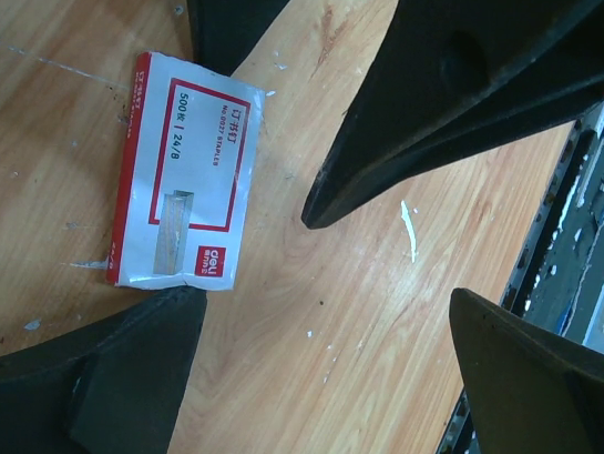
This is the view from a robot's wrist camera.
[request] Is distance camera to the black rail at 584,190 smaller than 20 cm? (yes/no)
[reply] No.
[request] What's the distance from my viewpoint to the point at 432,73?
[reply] 6.1 cm.
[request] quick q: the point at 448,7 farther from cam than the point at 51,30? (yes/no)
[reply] No.
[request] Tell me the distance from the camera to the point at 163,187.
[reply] 13.0 cm.
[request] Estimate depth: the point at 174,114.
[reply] 12.9 cm.
